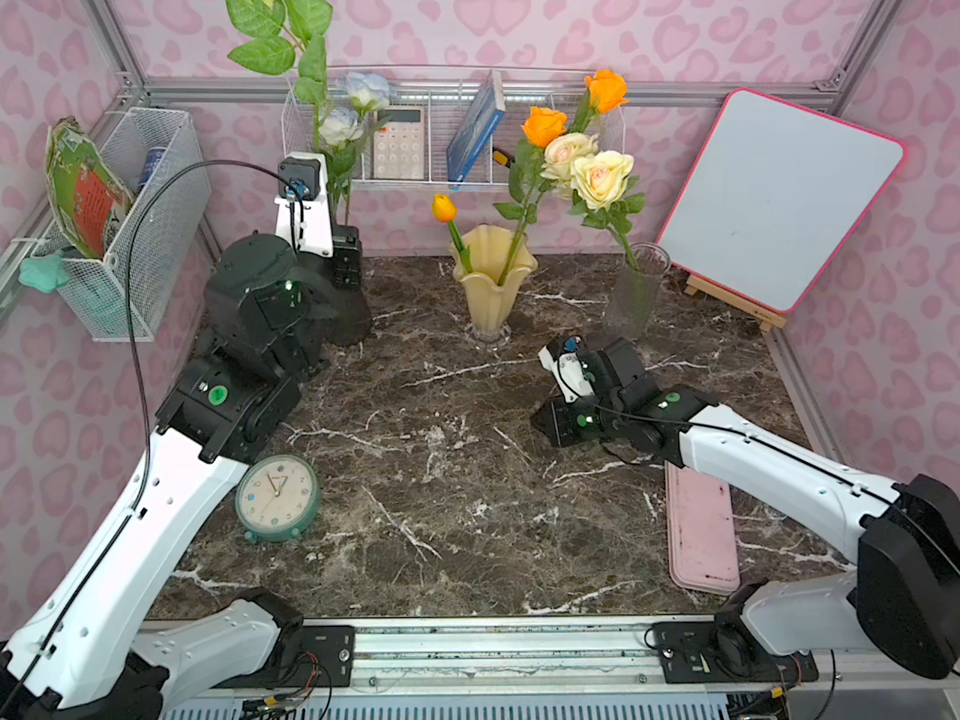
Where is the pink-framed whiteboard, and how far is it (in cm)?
(765, 205), 92.6 cm
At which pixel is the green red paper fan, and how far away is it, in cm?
(88, 197), 76.9 cm
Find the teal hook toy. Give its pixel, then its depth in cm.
(46, 273), 63.7 cm
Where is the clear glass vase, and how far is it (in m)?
(645, 262), 1.002 m
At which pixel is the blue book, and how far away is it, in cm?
(472, 137), 91.3 cm
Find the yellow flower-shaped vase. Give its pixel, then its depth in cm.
(488, 298), 94.0 cm
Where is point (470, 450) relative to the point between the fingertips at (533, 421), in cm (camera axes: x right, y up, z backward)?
-9.2, -7.0, -9.7
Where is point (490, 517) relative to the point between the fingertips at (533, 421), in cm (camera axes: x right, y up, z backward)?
-6.3, -15.6, -2.5
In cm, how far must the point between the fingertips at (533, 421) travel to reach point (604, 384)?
19.9
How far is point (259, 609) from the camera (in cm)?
65.2
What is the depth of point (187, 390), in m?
0.44
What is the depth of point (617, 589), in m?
0.81
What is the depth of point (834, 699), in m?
0.70
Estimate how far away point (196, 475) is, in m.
0.41
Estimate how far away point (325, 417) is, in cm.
98.3
